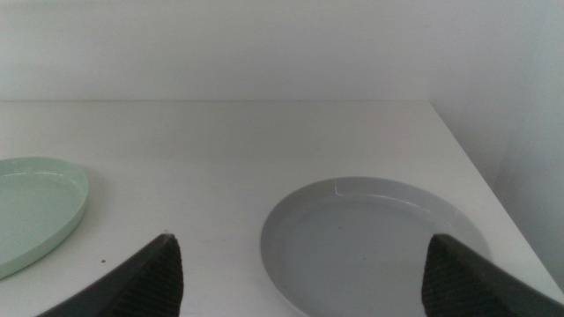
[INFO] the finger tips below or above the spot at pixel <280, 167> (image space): below
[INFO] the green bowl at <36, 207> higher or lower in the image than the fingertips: higher
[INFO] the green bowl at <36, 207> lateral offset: left by 0.247 metres
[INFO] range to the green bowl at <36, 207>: 0.393 metres
